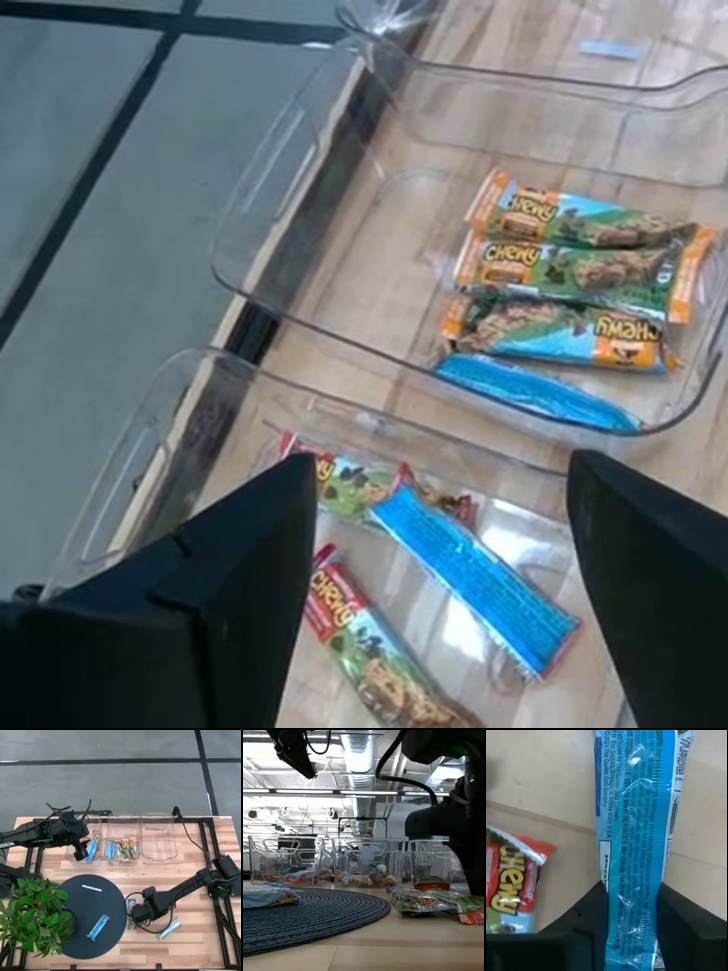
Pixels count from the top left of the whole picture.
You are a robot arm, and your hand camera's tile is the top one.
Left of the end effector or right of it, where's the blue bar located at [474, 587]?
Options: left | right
right
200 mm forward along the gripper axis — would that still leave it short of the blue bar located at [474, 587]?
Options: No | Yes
No
